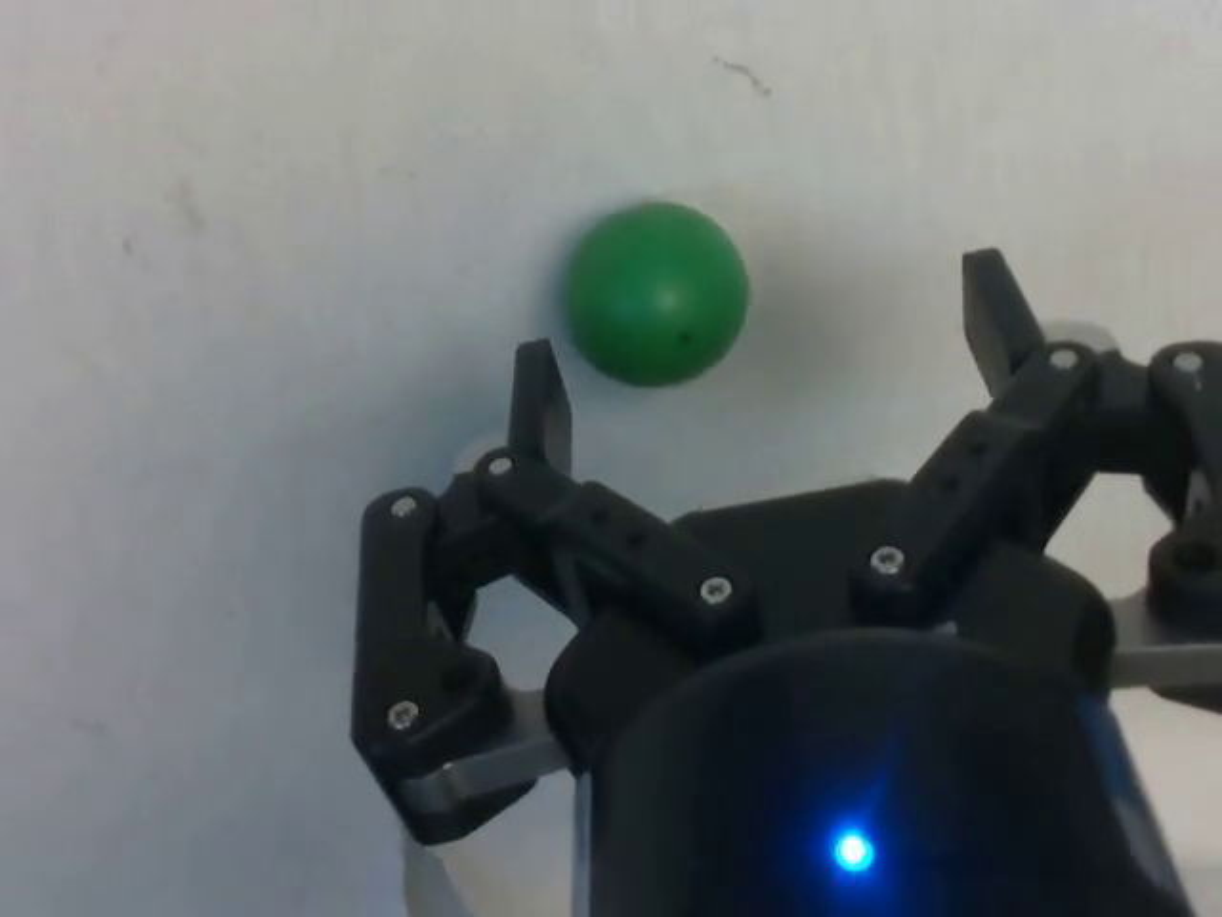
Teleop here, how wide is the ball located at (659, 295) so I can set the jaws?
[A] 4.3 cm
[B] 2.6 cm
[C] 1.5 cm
[A]
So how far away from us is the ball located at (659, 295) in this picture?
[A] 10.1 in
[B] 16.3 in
[A]
